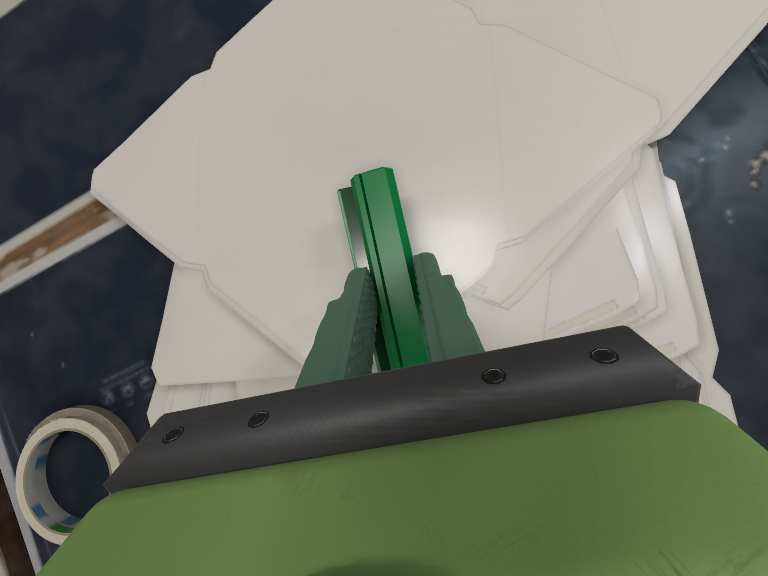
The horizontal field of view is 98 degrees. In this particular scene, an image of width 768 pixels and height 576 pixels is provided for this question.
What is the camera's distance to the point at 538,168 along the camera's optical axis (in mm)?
220

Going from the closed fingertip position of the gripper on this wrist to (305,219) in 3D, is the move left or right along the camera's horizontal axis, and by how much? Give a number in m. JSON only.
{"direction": "left", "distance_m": 0.063}

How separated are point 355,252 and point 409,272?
1.43 inches

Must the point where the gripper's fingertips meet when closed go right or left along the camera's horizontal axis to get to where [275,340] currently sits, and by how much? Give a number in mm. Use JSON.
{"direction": "left", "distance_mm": 82}

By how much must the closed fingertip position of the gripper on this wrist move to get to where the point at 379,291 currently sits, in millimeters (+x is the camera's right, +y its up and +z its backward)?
(-9, -6, 3)

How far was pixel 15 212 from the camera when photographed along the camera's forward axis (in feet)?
0.974

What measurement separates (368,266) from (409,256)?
0.026 metres

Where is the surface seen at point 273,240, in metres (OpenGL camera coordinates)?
(-0.080, 0.035, -0.244)

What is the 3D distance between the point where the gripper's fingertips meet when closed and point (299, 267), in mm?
86

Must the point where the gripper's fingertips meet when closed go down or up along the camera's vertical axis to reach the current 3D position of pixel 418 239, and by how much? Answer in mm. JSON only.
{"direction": "up", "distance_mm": 29}

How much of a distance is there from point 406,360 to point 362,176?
0.342 feet

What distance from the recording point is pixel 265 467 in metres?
0.060

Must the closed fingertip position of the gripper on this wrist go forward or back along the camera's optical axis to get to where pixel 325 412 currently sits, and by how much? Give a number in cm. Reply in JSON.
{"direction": "back", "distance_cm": 11.7}

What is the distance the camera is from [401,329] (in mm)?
179

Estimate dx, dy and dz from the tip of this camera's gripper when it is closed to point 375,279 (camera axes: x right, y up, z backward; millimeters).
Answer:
(-11, 0, 2)

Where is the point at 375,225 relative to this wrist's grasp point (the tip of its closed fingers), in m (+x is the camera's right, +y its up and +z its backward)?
(-0.011, 0.030, 0.001)

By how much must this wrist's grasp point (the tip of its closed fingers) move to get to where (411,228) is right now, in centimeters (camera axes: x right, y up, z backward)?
(1.3, 3.6, -4.3)

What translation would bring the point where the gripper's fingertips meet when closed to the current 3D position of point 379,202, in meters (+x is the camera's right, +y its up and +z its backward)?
(-0.009, 0.043, 0.001)

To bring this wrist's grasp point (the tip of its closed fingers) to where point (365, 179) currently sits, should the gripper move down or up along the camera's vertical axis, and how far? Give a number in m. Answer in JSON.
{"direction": "up", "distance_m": 0.056}

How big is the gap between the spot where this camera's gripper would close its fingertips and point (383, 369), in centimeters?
5.1
